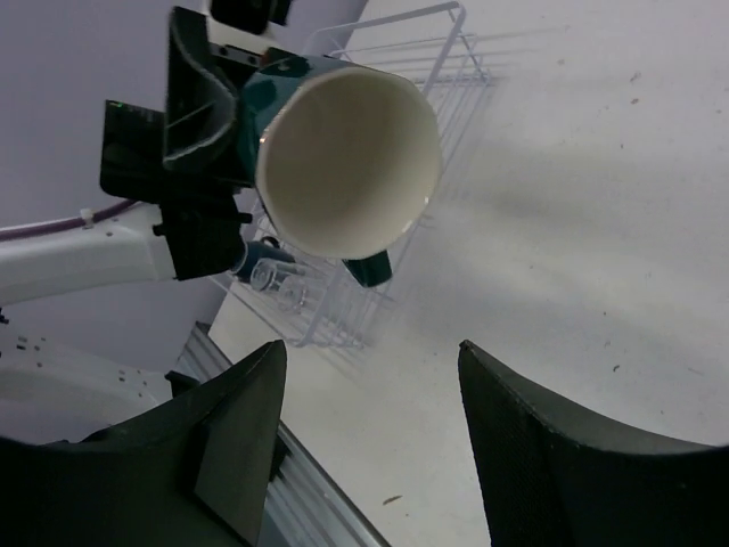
### Which of pixel (x=560, y=492) and pixel (x=112, y=307) is the camera farther from?
It would be pixel (x=112, y=307).

### How far back from the lens is pixel (x=85, y=58), in inches? Round it.
25 in.

### distance camera pixel (x=657, y=291)
Measure in inches. Round it.
Depth: 14 in.

### Which is at a greater distance from the camera, pixel (x=96, y=27) or pixel (x=574, y=438)?
Pixel (x=96, y=27) sits farther back.

